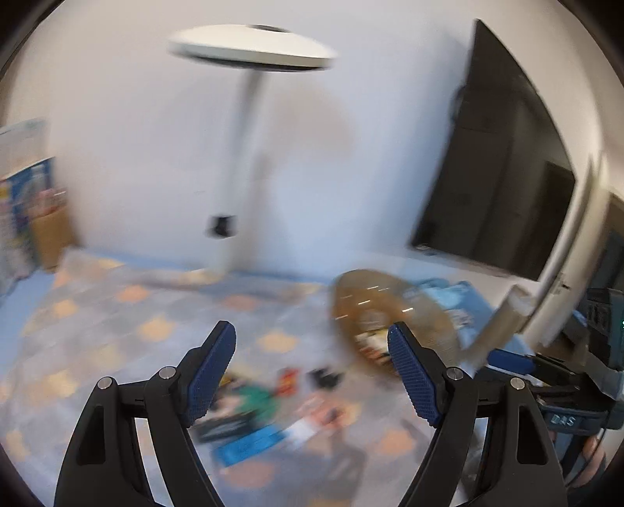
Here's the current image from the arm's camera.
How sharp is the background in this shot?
Soft and blurry
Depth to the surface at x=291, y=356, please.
33.7 centimeters
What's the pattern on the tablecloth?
Orange and yellowish patches on grey
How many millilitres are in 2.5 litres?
There are 2500 millilitres in 2.5 litres.
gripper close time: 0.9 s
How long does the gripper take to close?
0.9 s
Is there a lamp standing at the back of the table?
Yes, a lamp with a round white head stands at the back.
